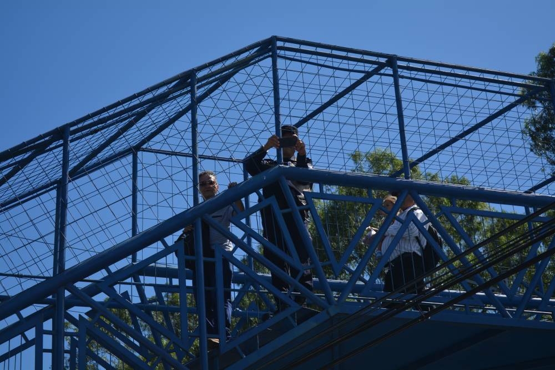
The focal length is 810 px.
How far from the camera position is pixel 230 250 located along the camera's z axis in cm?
1055

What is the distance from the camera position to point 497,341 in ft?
38.0

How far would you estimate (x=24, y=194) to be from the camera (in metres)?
12.8

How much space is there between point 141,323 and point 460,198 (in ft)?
44.7

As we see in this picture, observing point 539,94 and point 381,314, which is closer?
point 381,314

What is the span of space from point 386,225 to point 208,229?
7.47ft

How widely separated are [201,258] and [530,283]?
429 cm

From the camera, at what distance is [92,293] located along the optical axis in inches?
448

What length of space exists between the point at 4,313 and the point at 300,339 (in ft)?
11.3

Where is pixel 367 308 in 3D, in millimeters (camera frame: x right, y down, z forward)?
(997, 1368, 9055)

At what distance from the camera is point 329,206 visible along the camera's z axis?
66.5 ft

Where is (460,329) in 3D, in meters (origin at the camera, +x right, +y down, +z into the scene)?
(2.52, 1.99, 11.18)

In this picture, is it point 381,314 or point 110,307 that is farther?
point 110,307

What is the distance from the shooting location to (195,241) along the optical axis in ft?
31.3

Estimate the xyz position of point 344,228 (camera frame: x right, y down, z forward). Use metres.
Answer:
(1.78, 1.15, 21.50)

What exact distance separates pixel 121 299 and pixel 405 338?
422 centimetres

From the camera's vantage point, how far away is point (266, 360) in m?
10.4

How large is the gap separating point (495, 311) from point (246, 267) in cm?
547

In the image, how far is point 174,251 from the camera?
955cm

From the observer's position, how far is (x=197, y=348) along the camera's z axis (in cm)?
2055
